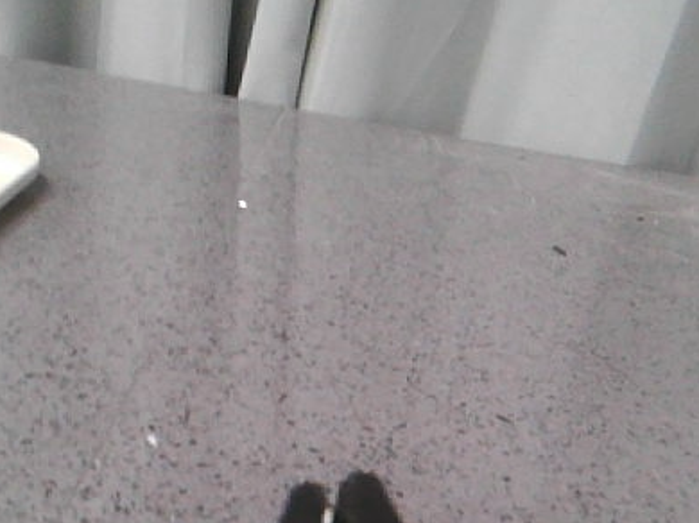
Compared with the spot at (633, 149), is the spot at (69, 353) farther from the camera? nope
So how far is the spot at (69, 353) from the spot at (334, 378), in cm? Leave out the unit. 8.9
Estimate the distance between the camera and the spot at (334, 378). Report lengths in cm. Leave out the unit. 30.4
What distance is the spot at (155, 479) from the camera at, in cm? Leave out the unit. 23.9
